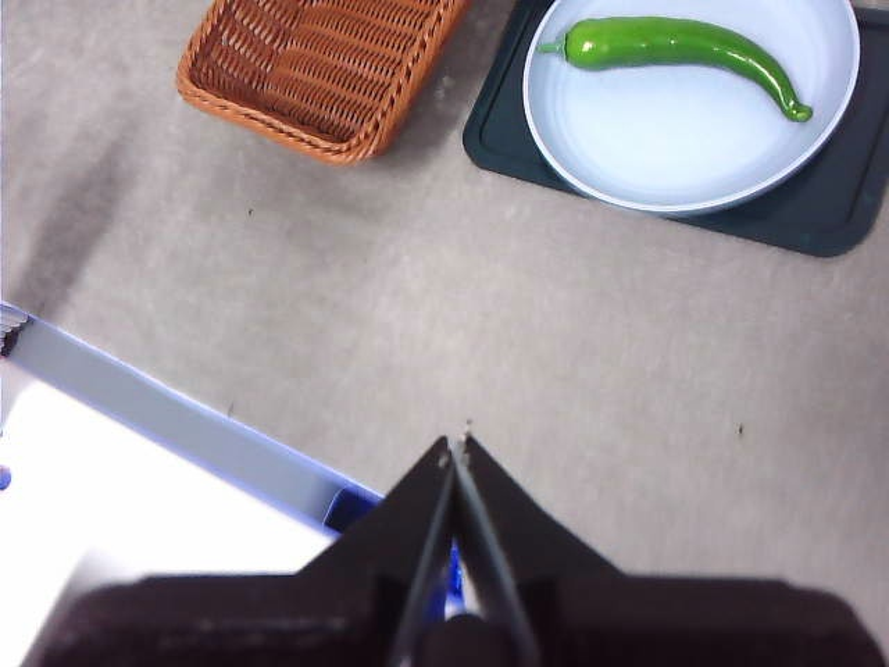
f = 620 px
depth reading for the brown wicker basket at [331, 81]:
503 mm
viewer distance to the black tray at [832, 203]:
377 mm
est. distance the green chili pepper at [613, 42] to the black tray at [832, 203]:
170 mm
